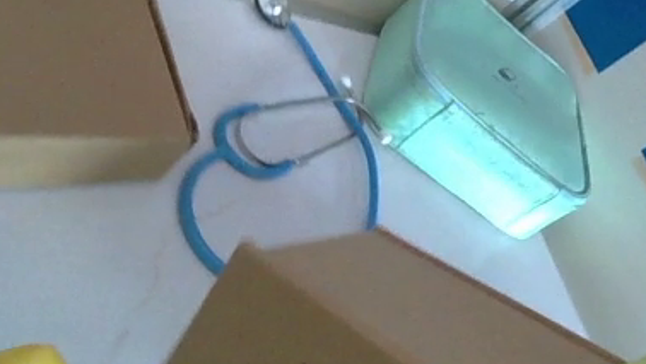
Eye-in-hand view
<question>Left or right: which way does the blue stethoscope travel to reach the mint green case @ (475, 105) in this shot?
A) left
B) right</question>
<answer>B) right</answer>
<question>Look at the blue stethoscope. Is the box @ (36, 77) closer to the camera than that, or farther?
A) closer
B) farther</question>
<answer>A) closer</answer>
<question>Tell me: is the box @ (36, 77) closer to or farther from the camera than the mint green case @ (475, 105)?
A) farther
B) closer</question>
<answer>B) closer</answer>
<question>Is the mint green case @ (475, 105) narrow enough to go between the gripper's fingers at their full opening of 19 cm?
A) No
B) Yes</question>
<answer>A) No</answer>
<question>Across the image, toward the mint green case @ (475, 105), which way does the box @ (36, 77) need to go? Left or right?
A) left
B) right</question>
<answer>B) right</answer>
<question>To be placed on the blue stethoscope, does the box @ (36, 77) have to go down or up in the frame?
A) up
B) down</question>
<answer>A) up</answer>
